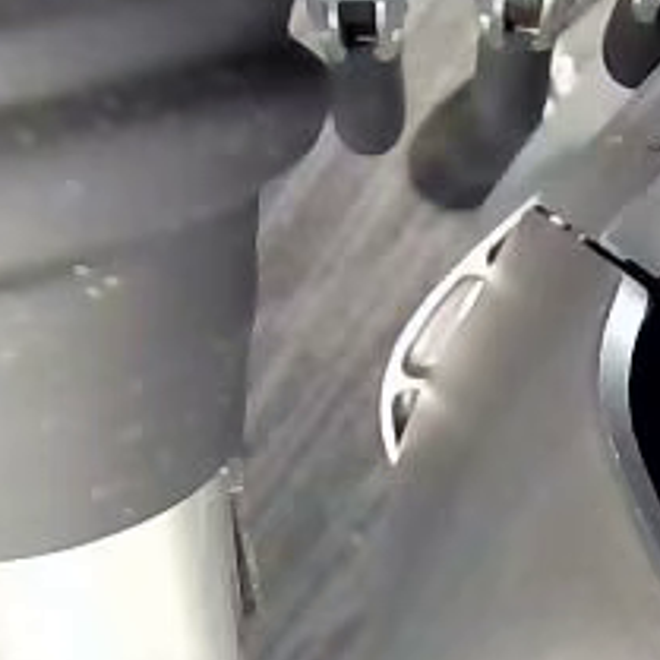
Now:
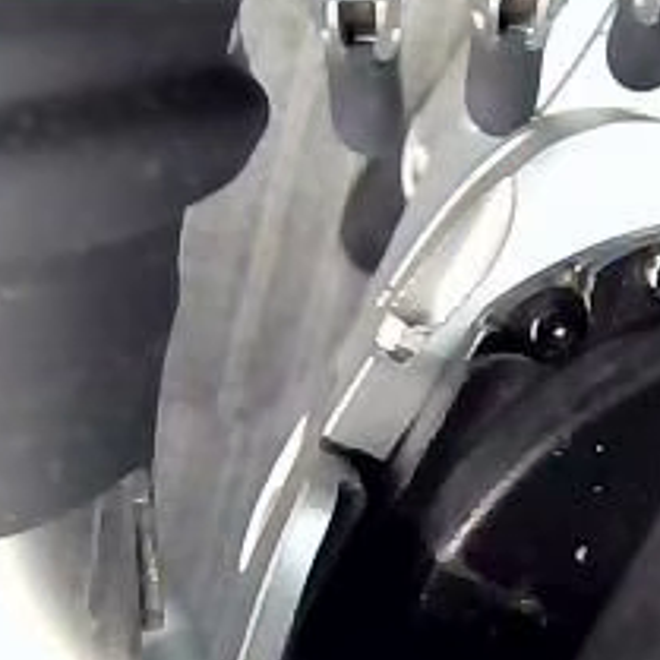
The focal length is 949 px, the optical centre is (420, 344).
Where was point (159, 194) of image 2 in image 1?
on the gripper
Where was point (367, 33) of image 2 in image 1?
on the gripper
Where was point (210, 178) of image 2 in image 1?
on the gripper
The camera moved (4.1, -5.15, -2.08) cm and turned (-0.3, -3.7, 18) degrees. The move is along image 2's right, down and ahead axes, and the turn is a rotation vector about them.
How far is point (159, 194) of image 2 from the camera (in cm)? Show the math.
Same point in image 1: it moves with the camera, so can't triangulate
Estimated depth ≈ 5.2 cm
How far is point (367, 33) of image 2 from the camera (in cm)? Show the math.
Same point in image 1: it moves with the camera, so can't triangulate
Estimated depth ≈ 15.4 cm
